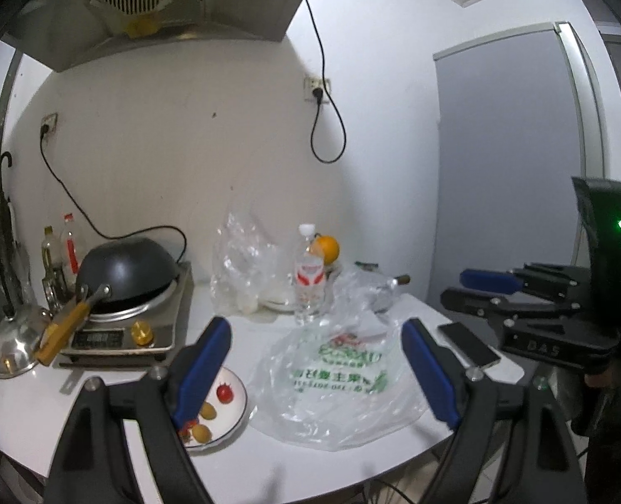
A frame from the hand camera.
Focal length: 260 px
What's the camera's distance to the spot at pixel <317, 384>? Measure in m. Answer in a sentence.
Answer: From the lens, the spot at pixel <317, 384> is about 0.379 m away.
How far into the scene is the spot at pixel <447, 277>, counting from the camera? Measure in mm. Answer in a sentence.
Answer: The spot at pixel <447, 277> has a depth from the camera of 744 mm.
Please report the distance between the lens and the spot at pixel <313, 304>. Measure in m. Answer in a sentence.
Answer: The spot at pixel <313, 304> has a depth from the camera of 0.527 m.
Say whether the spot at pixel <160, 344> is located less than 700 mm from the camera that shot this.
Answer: yes
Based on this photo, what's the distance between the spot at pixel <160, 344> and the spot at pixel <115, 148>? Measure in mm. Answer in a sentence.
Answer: The distance separating the spot at pixel <160, 344> and the spot at pixel <115, 148> is roughly 639 mm.
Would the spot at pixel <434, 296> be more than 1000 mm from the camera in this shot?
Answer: no
